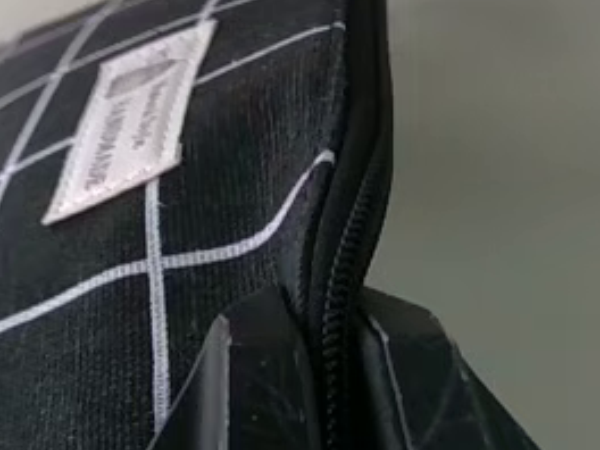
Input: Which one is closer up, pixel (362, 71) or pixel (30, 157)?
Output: pixel (362, 71)
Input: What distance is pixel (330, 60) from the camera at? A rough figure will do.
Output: I'd say 0.14 m.
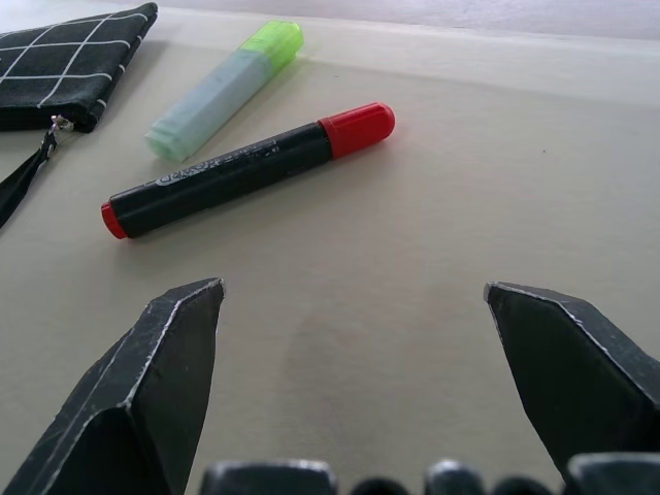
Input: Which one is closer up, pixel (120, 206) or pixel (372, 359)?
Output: pixel (372, 359)
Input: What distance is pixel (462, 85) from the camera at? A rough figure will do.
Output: I'd say 0.20 m.
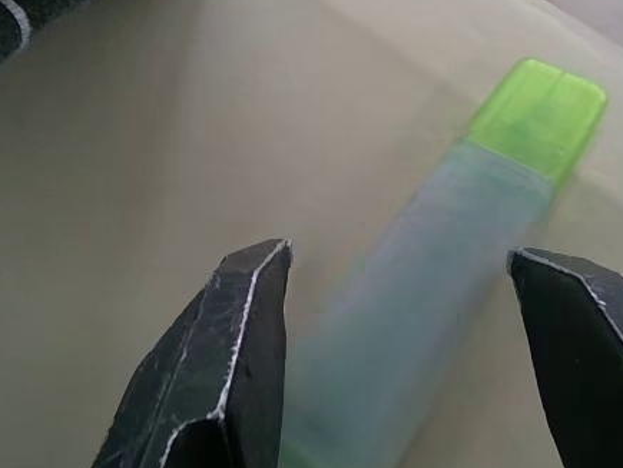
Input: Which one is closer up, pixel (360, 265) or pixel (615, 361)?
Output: pixel (615, 361)
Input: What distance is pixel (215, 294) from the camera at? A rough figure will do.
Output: I'd say 0.08 m.
